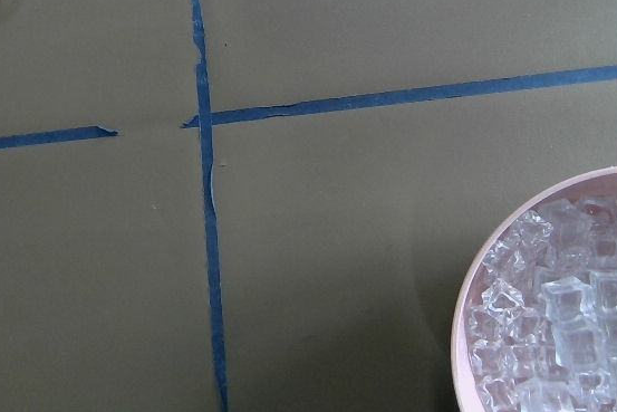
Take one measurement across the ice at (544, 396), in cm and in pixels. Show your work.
True size ≈ 3.0 cm
Endpoints: (519, 396), (570, 396)
Size in the image = 570 − 519 = 51 px
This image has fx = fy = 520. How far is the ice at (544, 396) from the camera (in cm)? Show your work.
Distance from the camera = focal length × true size ÷ size in the image = 520 × 3.0 ÷ 51 = 30.6 cm
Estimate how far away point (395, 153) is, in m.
0.386
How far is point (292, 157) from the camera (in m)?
0.397
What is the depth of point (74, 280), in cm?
41.4
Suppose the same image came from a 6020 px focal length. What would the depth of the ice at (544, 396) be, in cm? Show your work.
Distance from the camera = focal length × true size ÷ size in the image = 6020 × 3.0 ÷ 51 = 354.1 cm
